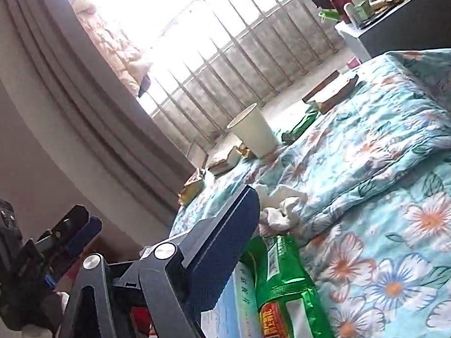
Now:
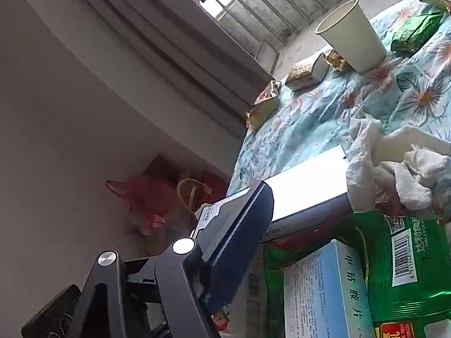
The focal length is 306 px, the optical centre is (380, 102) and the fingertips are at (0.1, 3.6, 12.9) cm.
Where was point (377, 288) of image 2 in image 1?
[260, 286]
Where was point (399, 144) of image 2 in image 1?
[277, 198]
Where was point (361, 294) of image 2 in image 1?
[251, 291]
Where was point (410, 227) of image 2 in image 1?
[276, 242]
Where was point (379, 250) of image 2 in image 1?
[262, 263]
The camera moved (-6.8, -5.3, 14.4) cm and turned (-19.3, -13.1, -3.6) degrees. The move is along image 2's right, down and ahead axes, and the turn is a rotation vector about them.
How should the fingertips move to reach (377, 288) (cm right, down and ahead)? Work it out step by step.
Same point in image 1: (260, 286)
Lens distortion: too large to triangulate
Depth by eye ~ 20.4 cm
Right of the camera ~ -0.3 cm
Down from the camera ~ 14.3 cm
Offset = (right, down, depth) - fingertips = (-0.3, 14.3, 20.4) - (0.1, 3.6, 12.9) = (-0.4, 10.7, 7.5) cm
Between the fingers? no
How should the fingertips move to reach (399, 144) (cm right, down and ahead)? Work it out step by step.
Same point in image 1: (277, 198)
Lens distortion: too large to triangulate
Depth by eye ~ 28.0 cm
Right of the camera = (x - centre x) * depth / focal length = (399 - 380) * 28.0 / 306 = 1.7 cm
Down from the camera = (y - centre y) * depth / focal length = (144 - 102) * 28.0 / 306 = 3.8 cm
Offset = (right, down, depth) - fingertips = (1.7, 3.8, 28.0) - (0.1, 3.6, 12.9) = (1.6, 0.2, 15.1) cm
Between the fingers? no
